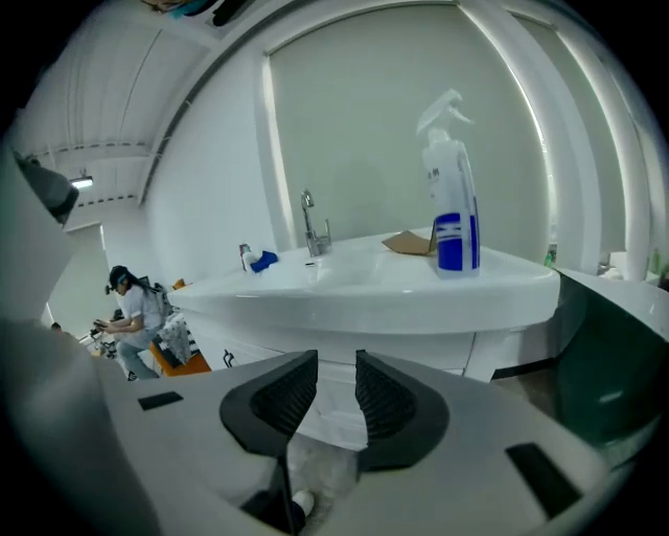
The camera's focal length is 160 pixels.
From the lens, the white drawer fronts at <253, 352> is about 34 centimeters away.
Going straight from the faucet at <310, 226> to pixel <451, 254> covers 54 centimeters.
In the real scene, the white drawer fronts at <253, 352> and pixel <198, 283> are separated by 55 centimeters, point to point.
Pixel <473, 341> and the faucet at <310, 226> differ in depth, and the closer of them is pixel <473, 341>.
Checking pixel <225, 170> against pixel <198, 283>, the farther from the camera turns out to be pixel <225, 170>.
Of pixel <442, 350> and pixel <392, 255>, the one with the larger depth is pixel <392, 255>.
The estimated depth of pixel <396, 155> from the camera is 62 centimeters.
